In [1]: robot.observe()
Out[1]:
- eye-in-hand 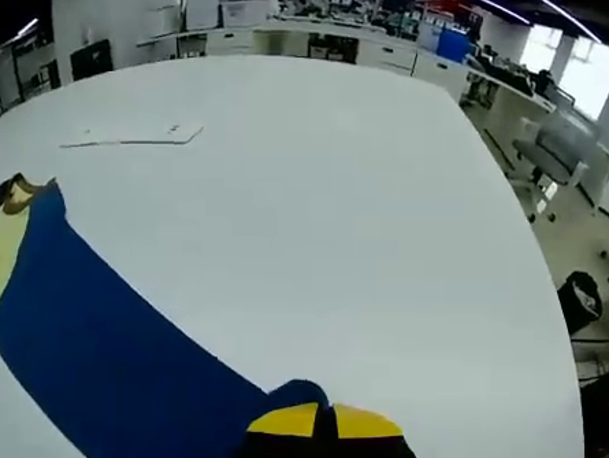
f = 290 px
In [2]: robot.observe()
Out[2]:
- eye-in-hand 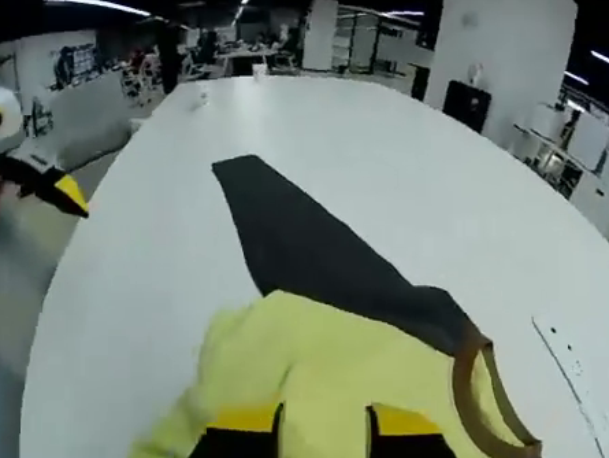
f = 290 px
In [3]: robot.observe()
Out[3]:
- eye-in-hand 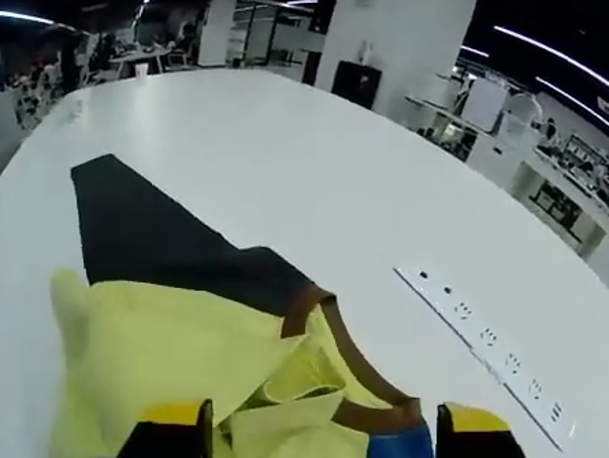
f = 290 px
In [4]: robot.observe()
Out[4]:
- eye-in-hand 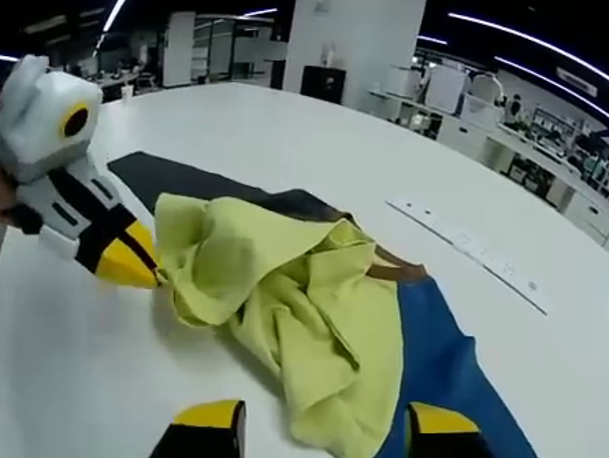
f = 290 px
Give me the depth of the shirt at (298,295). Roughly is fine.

240 mm

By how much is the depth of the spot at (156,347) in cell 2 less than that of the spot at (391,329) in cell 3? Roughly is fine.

35 mm

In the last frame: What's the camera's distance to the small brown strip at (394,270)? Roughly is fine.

285 mm

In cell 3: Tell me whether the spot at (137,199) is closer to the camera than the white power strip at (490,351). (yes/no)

no

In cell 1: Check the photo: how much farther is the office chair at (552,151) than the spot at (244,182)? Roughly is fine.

1283 mm

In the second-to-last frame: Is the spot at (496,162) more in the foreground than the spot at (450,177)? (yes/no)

no

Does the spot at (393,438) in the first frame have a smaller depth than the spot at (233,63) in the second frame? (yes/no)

yes

